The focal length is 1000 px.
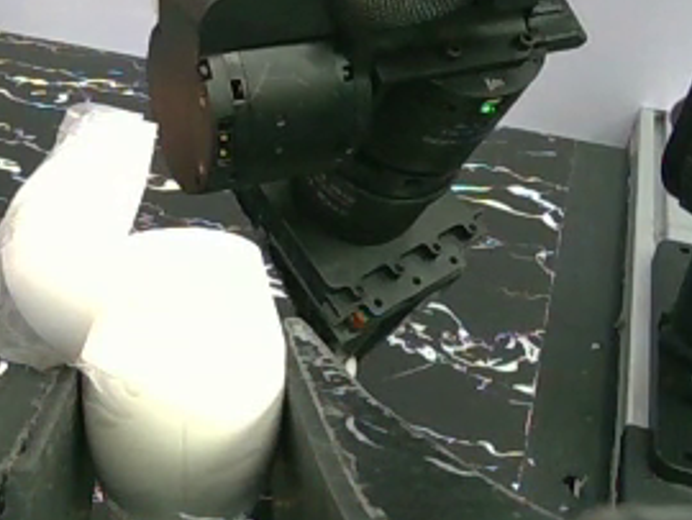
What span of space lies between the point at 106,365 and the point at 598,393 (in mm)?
435

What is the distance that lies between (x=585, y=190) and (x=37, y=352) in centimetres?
60.8

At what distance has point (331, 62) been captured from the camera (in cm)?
29.4

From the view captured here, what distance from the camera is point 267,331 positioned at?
0.12 metres

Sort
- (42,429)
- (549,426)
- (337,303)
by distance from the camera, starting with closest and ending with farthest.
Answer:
(42,429) < (337,303) < (549,426)

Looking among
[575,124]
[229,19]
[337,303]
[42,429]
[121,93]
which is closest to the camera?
[42,429]

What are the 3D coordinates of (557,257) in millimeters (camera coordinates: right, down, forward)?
(121, -2, 612)

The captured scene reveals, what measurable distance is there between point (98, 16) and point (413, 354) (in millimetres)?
493

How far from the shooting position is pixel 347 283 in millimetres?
384

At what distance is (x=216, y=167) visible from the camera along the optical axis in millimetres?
287

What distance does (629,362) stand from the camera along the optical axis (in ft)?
1.72

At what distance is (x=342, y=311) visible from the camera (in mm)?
388

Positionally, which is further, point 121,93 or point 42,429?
point 121,93

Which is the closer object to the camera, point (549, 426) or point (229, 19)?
point (229, 19)

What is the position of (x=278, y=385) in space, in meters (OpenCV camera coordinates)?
(-0.008, 0.014, 0.114)

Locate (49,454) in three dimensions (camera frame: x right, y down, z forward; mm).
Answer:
(-28, 18, 91)

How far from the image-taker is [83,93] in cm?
72.9

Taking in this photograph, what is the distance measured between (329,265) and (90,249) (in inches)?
10.74

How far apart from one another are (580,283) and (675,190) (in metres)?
0.12

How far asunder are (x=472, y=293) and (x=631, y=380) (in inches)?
3.85

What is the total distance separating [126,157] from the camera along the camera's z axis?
0.13m

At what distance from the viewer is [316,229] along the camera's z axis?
0.39 meters

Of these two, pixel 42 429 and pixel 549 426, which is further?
pixel 549 426
